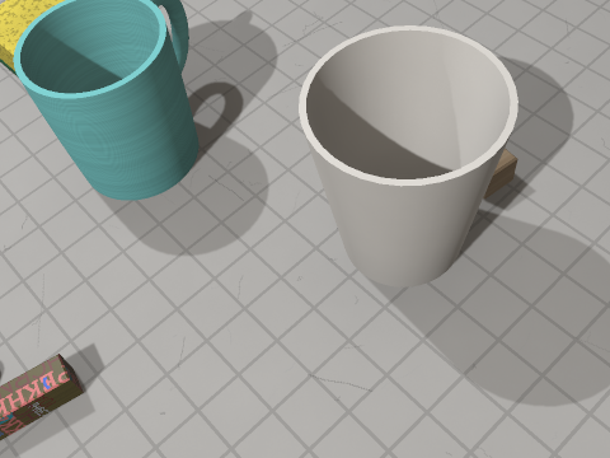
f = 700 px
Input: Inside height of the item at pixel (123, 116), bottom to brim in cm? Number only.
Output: 8
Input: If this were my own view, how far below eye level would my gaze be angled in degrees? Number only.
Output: 56
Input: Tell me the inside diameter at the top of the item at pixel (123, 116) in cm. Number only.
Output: 7
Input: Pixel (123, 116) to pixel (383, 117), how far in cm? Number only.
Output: 13
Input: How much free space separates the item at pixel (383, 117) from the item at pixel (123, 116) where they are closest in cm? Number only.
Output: 8
